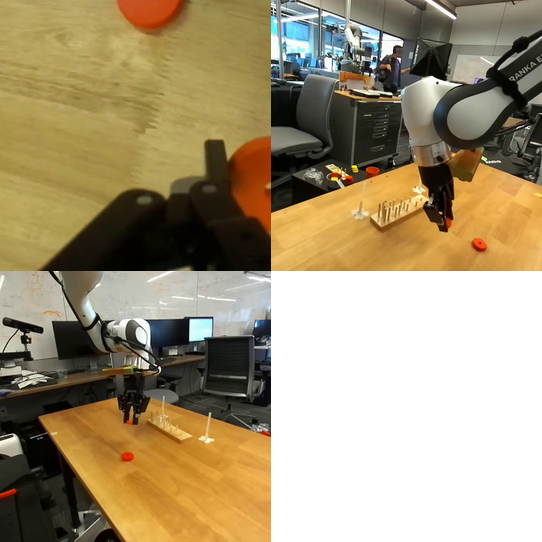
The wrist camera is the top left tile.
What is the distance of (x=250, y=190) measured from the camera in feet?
0.51

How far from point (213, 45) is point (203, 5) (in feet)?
0.08

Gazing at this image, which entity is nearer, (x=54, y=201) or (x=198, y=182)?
(x=198, y=182)

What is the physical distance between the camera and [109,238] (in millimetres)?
105

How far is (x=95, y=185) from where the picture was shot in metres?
0.26

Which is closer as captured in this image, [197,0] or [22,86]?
[197,0]

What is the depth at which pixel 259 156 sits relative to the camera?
152 mm

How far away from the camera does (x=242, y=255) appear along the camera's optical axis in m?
0.09

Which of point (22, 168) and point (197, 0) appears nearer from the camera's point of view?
point (197, 0)

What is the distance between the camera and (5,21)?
26.6 cm

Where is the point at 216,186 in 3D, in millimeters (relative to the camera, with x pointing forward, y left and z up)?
(125, -24, -15)

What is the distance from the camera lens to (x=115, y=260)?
0.10 metres

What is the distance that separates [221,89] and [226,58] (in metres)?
0.02

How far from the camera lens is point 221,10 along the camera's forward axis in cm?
23.4

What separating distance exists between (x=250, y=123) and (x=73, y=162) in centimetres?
10.3

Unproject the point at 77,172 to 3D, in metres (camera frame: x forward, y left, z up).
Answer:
(0.258, 0.033, -0.021)

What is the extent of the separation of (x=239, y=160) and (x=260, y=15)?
110 millimetres

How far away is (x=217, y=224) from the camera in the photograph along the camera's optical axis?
10.0 cm

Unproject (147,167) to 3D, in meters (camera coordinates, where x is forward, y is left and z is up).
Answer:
(0.247, -0.007, -0.018)

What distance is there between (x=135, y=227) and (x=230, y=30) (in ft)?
0.52

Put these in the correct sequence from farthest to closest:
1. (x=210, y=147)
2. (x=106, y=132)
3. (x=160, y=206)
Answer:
(x=106, y=132) → (x=210, y=147) → (x=160, y=206)

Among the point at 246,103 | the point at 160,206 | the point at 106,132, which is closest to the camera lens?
the point at 160,206
